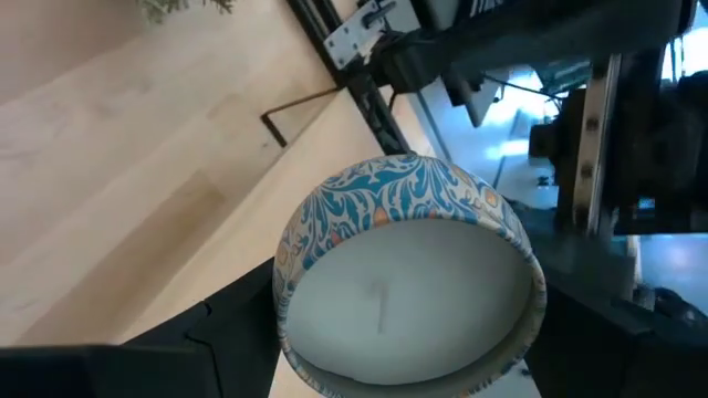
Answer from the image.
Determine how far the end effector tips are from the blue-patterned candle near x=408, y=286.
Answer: Roughly 1.0 in.
